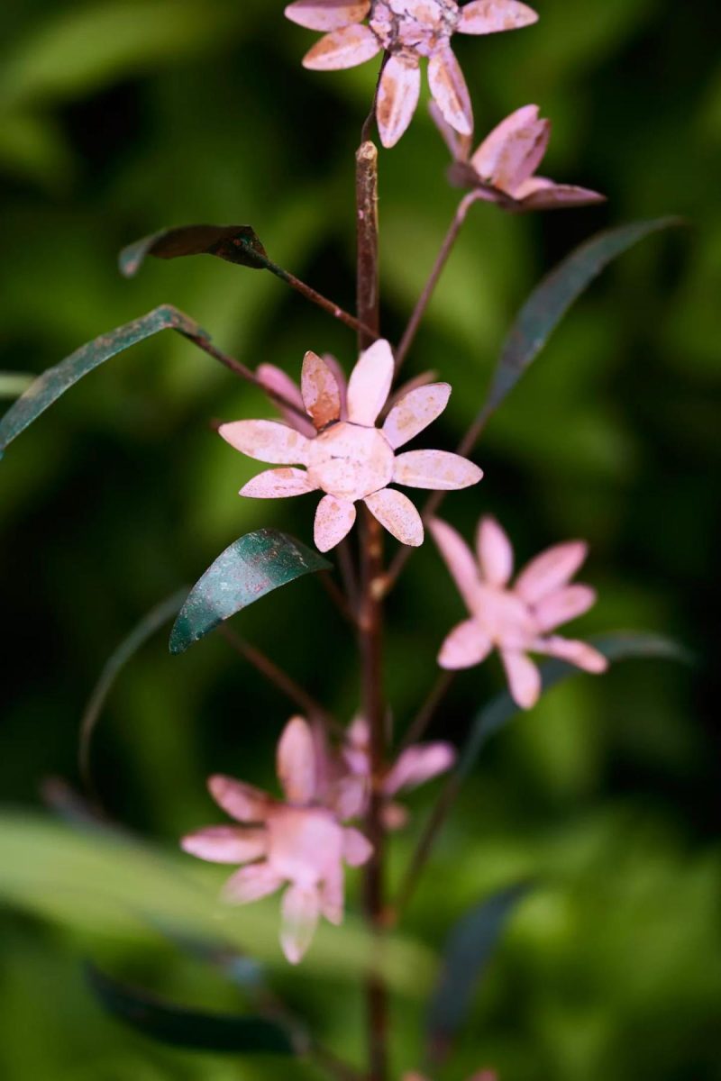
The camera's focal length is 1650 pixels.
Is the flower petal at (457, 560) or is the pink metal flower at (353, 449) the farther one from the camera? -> the flower petal
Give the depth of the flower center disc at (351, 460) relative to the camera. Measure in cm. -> 34.5cm
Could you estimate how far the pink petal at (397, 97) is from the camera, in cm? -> 34.3cm
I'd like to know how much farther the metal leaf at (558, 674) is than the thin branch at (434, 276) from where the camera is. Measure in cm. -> 6.7cm
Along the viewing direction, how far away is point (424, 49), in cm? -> 34.8cm
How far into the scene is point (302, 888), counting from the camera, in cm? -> 39.8cm
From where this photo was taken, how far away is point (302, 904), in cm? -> 39.5cm
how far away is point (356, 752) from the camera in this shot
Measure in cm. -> 44.8cm
